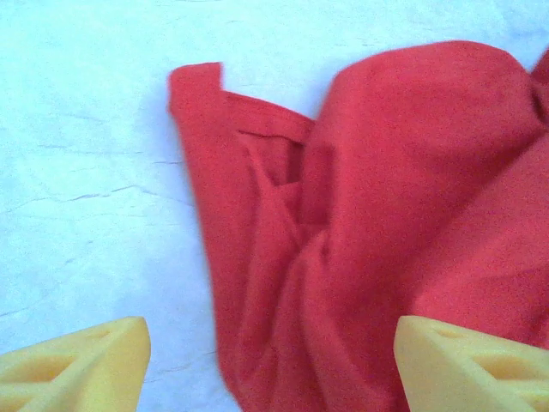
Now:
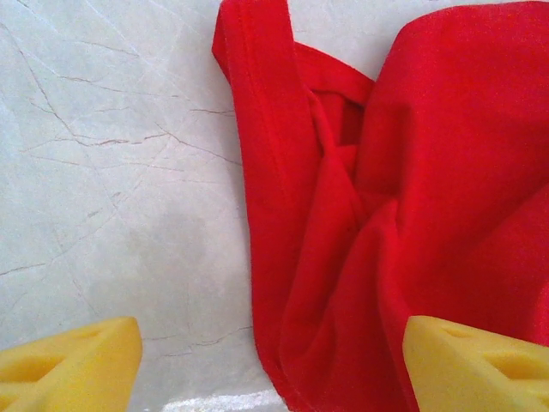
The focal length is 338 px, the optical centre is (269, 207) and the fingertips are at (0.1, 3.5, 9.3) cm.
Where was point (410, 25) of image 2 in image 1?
[340, 72]
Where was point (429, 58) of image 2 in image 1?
[357, 100]
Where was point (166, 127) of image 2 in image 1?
[131, 180]
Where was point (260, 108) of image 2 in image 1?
[205, 160]
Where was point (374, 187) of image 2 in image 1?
[313, 220]
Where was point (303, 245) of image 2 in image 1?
[248, 277]
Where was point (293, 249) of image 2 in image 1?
[242, 281]
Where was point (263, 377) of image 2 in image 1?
[229, 397]
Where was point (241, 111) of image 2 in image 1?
[190, 163]
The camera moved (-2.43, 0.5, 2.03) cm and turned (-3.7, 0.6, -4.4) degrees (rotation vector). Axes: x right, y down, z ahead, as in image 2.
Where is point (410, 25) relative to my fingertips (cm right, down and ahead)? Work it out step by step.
Match in image 1: (340, 72)
Lens distortion: small
Corrected for the turn = (340, 72) rotated by (3.7, -0.6, 4.4) degrees = (349, 52)
Parallax in x = 349 − 410 = -61 px
Pixels from centre = 349 − 269 = 80 px
Depth = (focal length × move right − pixels from centre × move ahead) ÷ parallax = (338 × (-2.43) − 80 × 2.03) ÷ (-61) = (-821.34 − 162.4) ÷ (-61) = -983.74 ÷ (-61) = 16.1 cm
Right of the camera ≈ 6.8 cm
Down from the camera ≈ -8.8 cm
From the fingertips = (right, down, depth) − fingertips = (6.8, -8.8, 16.1) − (0.1, 3.5, 9.3) = (6.7, -12.3, 6.8) cm
Would the fingertips close on that exact spot? no
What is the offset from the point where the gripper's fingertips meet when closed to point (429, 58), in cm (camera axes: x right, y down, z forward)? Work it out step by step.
Match in image 1: (357, 100)
Lens distortion: small
Corrected for the turn = (357, 100) rotated by (3.7, -0.6, 4.4) degrees = (364, 83)
Parallax in x = 364 − 429 = -65 px
Pixels from centre = 364 − 269 = 95 px
Depth = (focal length × move right − pixels from centre × move ahead) ÷ parallax = (338 × (-2.43) − 95 × 2.03) ÷ (-65) = (-821.34 − 192.85) ÷ (-65) = -1014.19 ÷ (-65) = 15.6 cm
Right of the camera = (x − centre x) × depth ÷ focal length = (429 − 269) × 15.6 ÷ 338 = 7.4 cm
Down from the camera = (y − centre y) × depth ÷ focal length = (58 − 207) × 15.6 ÷ 338 = -6.9 cm
From the fingertips = (right, down, depth) − fingertips = (7.4, -6.9, 15.6) − (0.1, 3.5, 9.3) = (7.3, -10.4, 6.3) cm
Would the fingertips close on that exact spot? no
